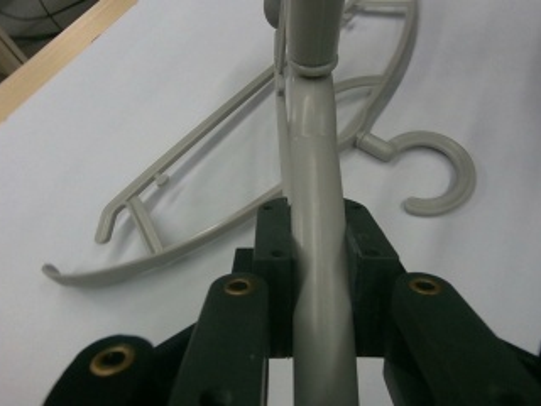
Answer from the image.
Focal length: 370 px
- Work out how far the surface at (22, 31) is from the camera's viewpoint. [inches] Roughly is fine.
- ~66in
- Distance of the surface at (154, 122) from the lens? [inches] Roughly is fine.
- ~13in
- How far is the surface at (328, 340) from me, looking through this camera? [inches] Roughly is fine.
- ~3in
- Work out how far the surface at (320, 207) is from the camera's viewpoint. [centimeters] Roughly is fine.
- ~9cm
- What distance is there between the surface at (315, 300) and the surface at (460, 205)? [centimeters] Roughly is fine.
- ~19cm
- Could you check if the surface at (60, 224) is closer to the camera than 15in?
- Yes
